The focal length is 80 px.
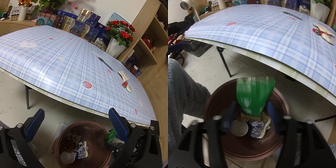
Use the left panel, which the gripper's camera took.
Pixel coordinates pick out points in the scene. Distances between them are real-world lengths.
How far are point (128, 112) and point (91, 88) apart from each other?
0.174 metres

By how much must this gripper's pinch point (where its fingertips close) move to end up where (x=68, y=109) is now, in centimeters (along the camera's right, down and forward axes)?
(-12.2, 19.4, 55.0)

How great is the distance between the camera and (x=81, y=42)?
0.485 meters

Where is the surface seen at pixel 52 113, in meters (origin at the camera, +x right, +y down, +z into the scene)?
(-0.249, 0.238, 0.581)

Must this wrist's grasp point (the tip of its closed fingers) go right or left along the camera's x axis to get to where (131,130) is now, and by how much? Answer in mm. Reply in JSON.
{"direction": "right", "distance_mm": 63}

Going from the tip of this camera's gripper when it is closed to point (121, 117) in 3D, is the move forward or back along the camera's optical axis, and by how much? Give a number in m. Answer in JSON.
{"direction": "back", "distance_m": 0.046}

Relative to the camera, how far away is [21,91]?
0.526 m

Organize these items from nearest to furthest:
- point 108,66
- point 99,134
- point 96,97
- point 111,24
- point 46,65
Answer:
point 46,65, point 96,97, point 99,134, point 108,66, point 111,24

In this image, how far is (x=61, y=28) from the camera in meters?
0.696

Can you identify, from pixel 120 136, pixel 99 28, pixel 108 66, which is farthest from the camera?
pixel 99 28

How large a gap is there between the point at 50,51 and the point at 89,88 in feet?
0.578

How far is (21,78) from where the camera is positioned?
0.150 m

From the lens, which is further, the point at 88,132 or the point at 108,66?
the point at 108,66

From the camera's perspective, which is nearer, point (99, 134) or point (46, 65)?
point (46, 65)

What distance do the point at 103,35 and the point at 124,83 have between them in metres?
0.705

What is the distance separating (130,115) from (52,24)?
852 millimetres

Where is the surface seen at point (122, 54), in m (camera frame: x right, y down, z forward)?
(0.403, -0.304, 0.701)

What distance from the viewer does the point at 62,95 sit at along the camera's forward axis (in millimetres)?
176

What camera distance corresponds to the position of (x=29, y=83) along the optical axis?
0.158 metres

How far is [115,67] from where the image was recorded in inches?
19.01

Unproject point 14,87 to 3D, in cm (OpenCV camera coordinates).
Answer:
(-60.4, 2.5, 49.9)

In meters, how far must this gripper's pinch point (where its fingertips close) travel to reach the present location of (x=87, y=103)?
0.070

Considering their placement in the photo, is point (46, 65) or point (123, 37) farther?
point (123, 37)

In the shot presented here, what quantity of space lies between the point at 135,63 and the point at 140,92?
2.182 feet

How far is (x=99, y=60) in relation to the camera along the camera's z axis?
16.14 inches

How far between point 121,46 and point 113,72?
1.351 feet

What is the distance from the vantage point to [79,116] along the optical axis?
692 mm
